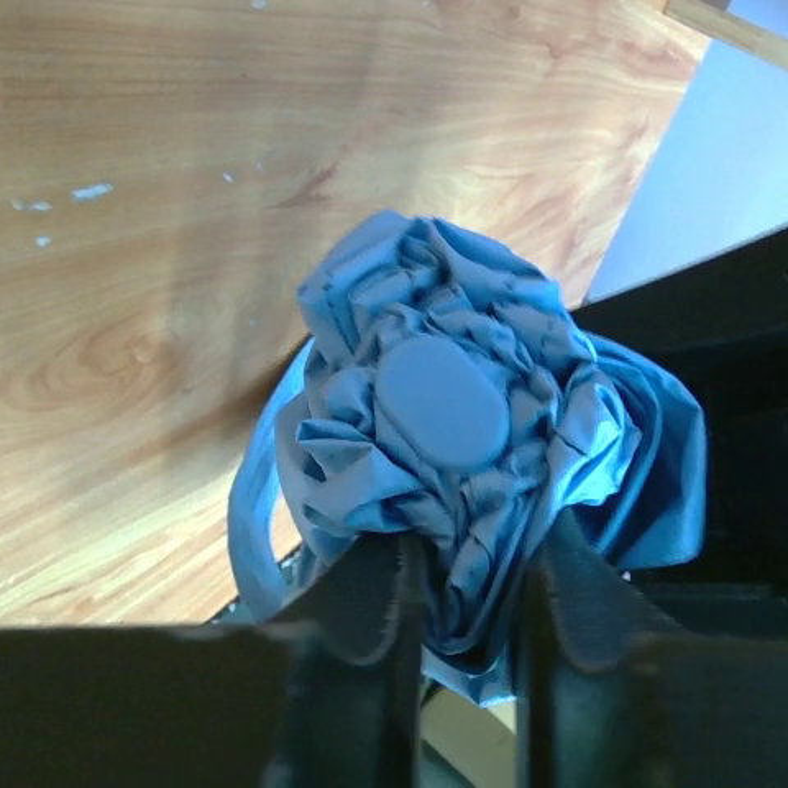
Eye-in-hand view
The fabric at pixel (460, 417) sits 4cm from the gripper's fingertips.
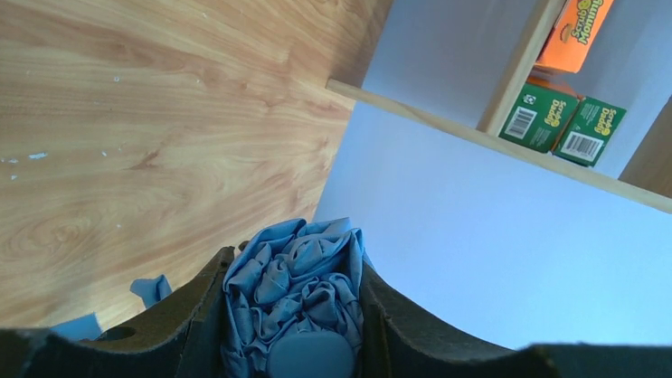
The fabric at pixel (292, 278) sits 4cm from the gripper's fingertips.
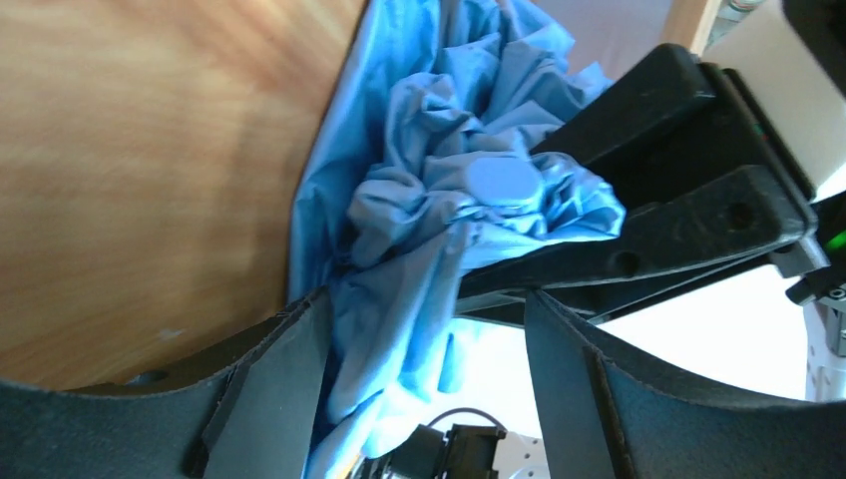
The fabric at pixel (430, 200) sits 4cm from the gripper's fingertips.
